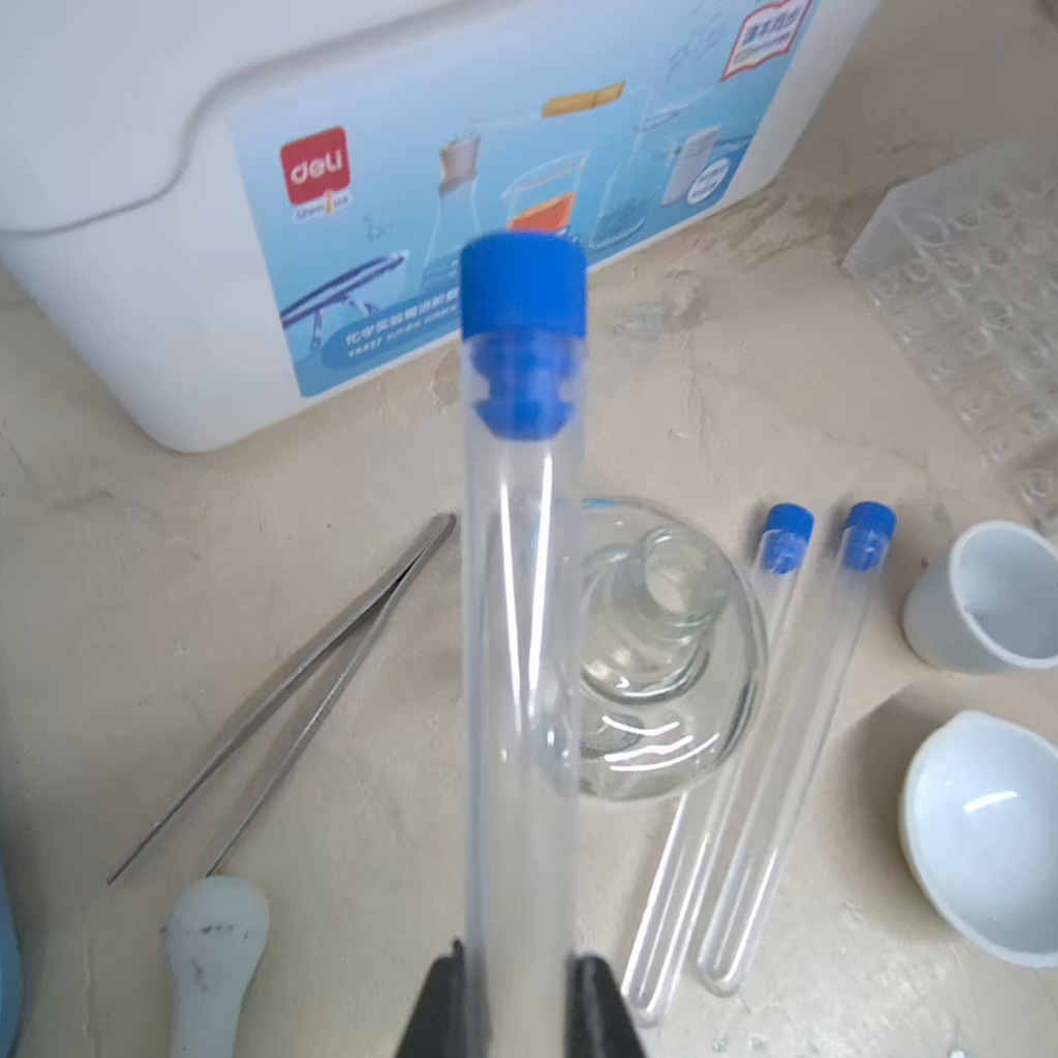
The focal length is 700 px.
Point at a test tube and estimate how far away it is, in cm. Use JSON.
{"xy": [830, 638], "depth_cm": 24.2}
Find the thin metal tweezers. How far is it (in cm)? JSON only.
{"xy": [373, 607], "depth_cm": 22.8}
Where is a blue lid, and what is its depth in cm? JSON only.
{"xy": [871, 521], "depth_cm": 24.3}
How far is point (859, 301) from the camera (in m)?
0.292
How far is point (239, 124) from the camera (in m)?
0.139
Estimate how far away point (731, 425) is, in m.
0.266
